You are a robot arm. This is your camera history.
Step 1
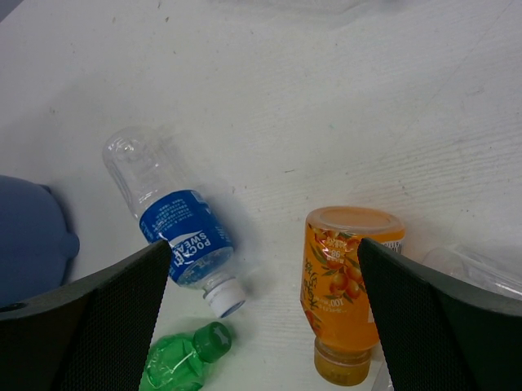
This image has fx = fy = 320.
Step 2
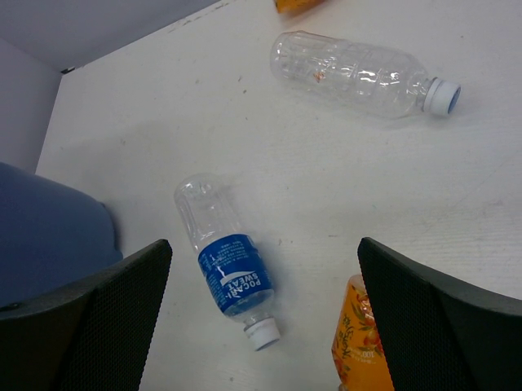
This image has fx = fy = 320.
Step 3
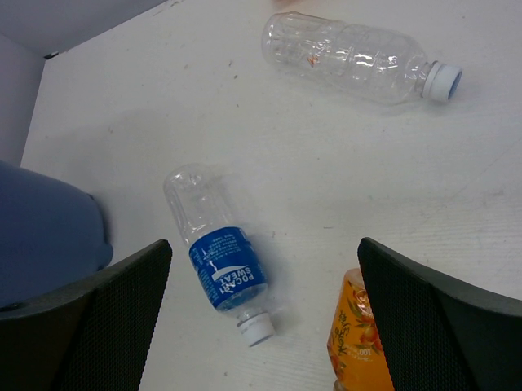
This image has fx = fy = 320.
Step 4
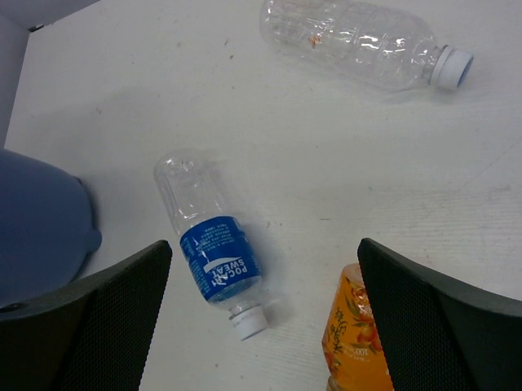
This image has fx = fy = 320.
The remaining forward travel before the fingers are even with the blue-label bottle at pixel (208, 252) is 7 cm.
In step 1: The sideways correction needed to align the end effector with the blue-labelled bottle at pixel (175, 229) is 8 cm to the left.
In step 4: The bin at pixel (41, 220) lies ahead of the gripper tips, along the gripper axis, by 15 cm.
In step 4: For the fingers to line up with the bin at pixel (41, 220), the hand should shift 28 cm to the left.
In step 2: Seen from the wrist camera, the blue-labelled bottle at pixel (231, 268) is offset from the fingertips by 4 cm to the left.
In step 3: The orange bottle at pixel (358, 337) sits 13 cm from the gripper's fingertips.
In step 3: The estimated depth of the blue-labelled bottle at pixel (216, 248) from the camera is 32 cm.
